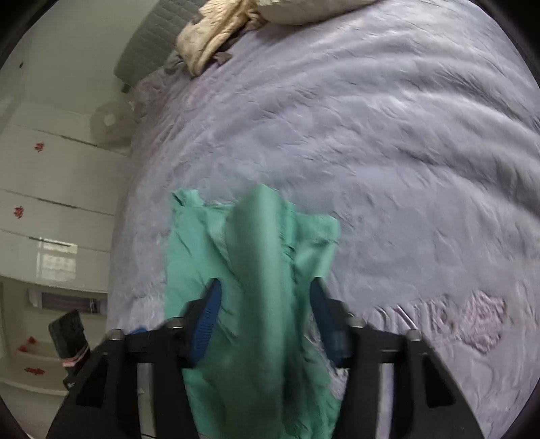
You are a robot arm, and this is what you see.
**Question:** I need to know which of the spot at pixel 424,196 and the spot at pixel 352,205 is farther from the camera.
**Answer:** The spot at pixel 352,205.

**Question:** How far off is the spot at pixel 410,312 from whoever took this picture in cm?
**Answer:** 11.9 cm.

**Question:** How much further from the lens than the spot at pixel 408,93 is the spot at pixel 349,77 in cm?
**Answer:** 4.4 cm.

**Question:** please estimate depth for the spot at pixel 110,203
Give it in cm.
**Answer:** 154.8 cm.

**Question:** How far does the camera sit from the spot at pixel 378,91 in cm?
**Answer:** 15.6 cm.

